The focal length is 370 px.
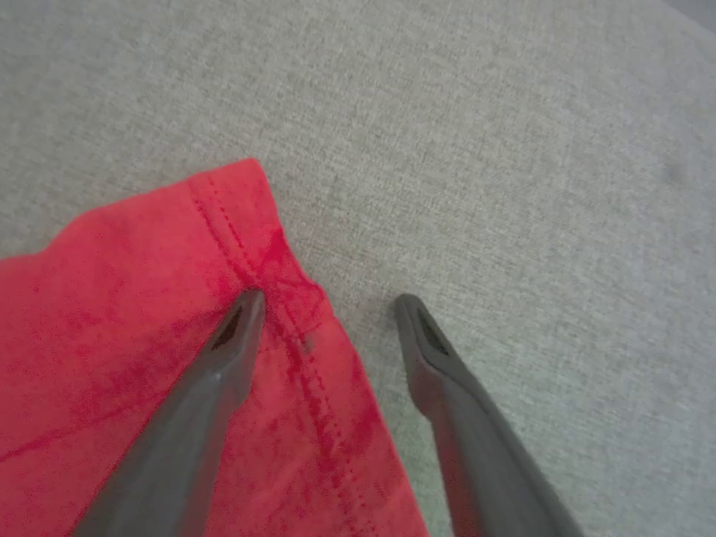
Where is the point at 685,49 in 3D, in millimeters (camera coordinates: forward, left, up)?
(155, -132, 88)

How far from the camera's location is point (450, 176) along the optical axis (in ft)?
0.368

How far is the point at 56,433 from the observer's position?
0.076 metres

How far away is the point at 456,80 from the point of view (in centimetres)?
11.9

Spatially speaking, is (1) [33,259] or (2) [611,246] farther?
(2) [611,246]

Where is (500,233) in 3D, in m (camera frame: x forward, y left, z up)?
(0.113, -0.042, 0.010)

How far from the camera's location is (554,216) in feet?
0.394

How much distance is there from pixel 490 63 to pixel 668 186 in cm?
7.6

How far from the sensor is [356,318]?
9.8 centimetres

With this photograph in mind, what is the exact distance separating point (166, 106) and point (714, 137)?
0.195m

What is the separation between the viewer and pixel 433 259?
106 millimetres

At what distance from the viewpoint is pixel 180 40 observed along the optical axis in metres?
0.096

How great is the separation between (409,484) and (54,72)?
14.2 centimetres

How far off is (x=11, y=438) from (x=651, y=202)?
0.644 feet

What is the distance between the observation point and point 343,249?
0.099 meters

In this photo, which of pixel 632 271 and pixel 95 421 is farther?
pixel 632 271

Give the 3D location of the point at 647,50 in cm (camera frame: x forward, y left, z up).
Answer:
(14.8, -11.1, 8.4)

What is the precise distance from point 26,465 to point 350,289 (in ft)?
0.285

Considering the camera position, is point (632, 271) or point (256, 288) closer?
point (256, 288)

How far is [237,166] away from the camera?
0.309 ft

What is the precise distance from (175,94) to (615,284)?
5.57 inches
